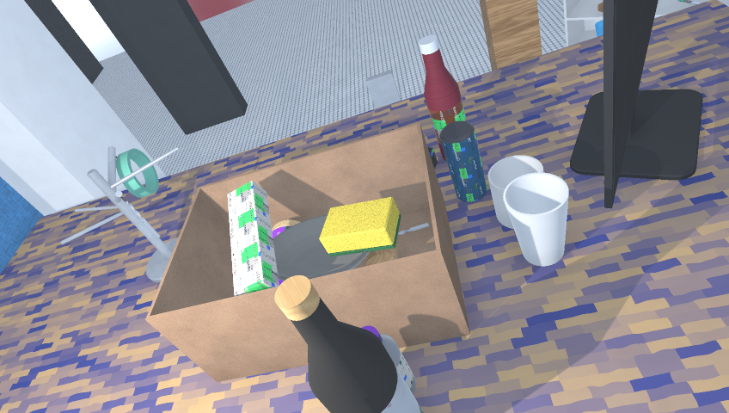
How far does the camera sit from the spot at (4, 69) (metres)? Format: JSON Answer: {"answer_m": 1.236}
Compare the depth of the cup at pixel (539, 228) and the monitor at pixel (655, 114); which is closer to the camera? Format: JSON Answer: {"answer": "cup"}
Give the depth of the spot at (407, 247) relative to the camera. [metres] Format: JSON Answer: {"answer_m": 0.758}
